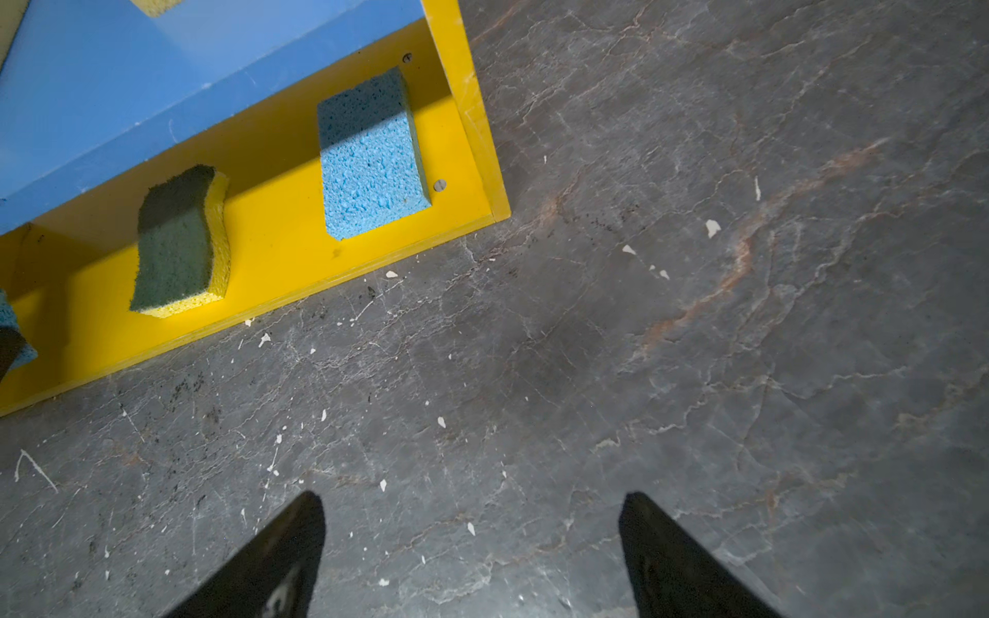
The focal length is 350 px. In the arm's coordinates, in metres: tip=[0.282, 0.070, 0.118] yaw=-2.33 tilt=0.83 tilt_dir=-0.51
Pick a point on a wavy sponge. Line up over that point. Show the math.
Wavy sponge: pixel (183, 250)
Going straight down, the gripper lands at: (527, 472)
Gap right in the picture ≈ -0.253 m
Gap up in the picture ≈ 0.142 m
Picture right, in the arm's axes = (cos(yaw), sin(yaw)) = (cos(-2.33), sin(-2.33)) = (-0.688, -0.725)
Picture up, in the arm's axes = (-sin(yaw), cos(yaw)) = (0.725, -0.688)
Move = gap right × picture right + gap up × picture up = -0.253 × (-0.688, -0.725) + 0.142 × (0.725, -0.688) = (0.277, 0.086) m
Goal = tip + move = (0.282, 0.070) + (0.277, 0.086) = (0.559, 0.156) m
Length of the move = √(0.277² + 0.086²) = 0.290 m
Lined up already (within 0.02 m)? 0.290 ≥ 0.02, so no
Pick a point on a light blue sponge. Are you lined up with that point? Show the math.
Light blue sponge: pixel (376, 189)
Going straight down, the gripper lands at: (527, 472)
Gap right in the picture ≈ -0.097 m
Gap up in the picture ≈ 0.172 m
Picture right, in the arm's axes = (cos(yaw), sin(yaw)) = (cos(-2.33), sin(-2.33)) = (-0.688, -0.725)
Picture up, in the arm's axes = (-sin(yaw), cos(yaw)) = (0.725, -0.688)
Move = gap right × picture right + gap up × picture up = -0.097 × (-0.688, -0.725) + 0.172 × (0.725, -0.688) = (0.191, -0.048) m
Goal = tip + move = (0.282, 0.070) + (0.191, -0.048) = (0.473, 0.022) m
Length of the move = √(0.191² + (-0.048)²) = 0.197 m
Lined up (within 0.02 m)? 0.197 ≥ 0.02, so no
